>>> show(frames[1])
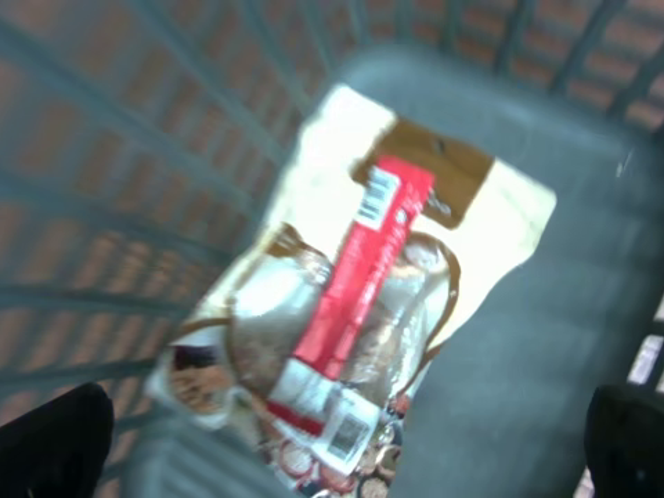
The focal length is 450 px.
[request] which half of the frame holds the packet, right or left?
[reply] right
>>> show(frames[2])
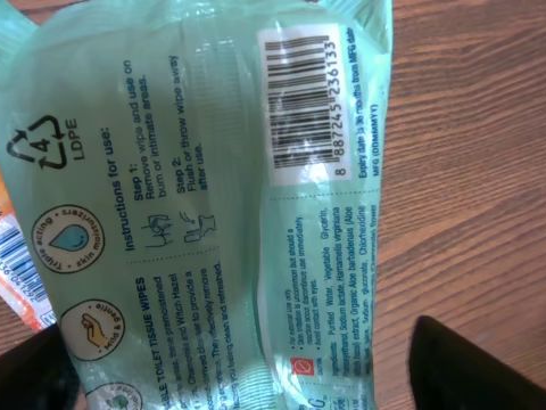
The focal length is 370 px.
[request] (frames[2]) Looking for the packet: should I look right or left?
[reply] left
